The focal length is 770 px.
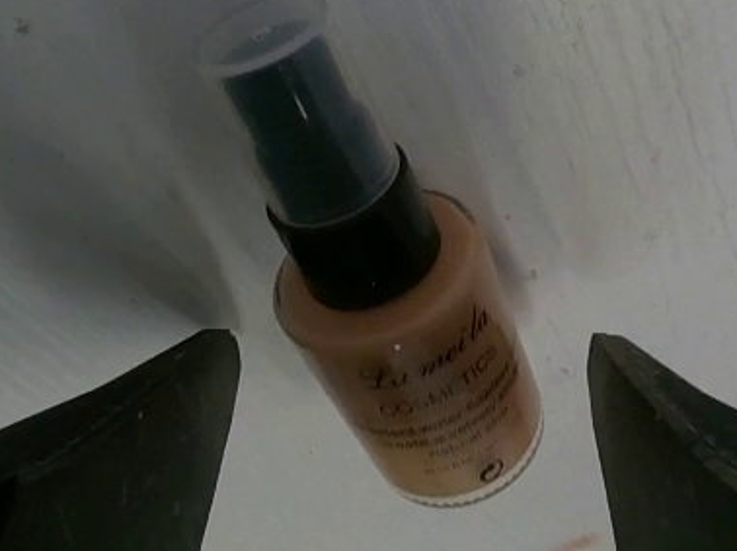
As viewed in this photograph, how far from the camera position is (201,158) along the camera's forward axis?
5.22 inches

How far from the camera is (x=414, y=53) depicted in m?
0.12

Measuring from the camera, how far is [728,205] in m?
0.15

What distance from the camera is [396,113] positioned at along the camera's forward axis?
0.13 m

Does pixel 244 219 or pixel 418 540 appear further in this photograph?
pixel 418 540

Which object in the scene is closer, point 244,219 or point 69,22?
point 69,22

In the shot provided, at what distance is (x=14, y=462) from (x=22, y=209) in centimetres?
6.4

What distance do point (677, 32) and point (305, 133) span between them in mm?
69

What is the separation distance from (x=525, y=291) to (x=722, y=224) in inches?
1.72

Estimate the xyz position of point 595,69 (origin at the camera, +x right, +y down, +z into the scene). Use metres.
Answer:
(0.039, -0.036, 0.128)

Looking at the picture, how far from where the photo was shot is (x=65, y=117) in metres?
0.13

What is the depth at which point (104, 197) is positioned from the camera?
13.6cm

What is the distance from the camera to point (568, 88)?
0.13m

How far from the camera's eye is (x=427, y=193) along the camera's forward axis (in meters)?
0.14

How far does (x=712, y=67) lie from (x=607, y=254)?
44mm

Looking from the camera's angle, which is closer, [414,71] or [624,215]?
[414,71]

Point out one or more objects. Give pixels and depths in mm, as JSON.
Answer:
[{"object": "tan foundation bottle", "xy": [406, 341], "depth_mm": 114}]

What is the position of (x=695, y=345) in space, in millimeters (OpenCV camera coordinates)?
(79, 17, 180)
